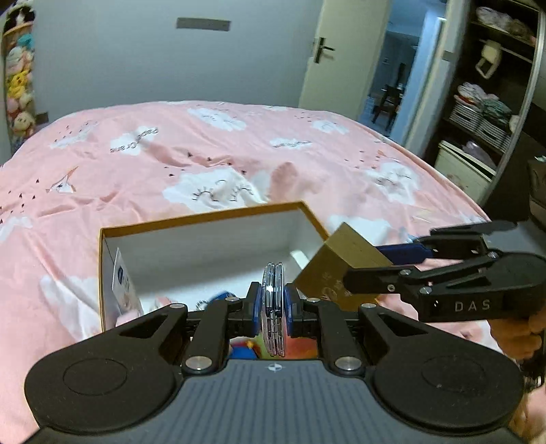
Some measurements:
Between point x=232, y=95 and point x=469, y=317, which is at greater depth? Point x=232, y=95 is further.
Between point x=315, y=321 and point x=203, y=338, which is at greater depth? Point x=315, y=321 is further.
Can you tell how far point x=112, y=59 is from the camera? 51.9 in.
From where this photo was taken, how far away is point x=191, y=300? Looks like 13.9 in.
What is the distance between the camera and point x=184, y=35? Point x=184, y=35 sits about 57.4 in away.
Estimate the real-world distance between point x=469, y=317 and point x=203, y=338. My estimate is 5.0 in.
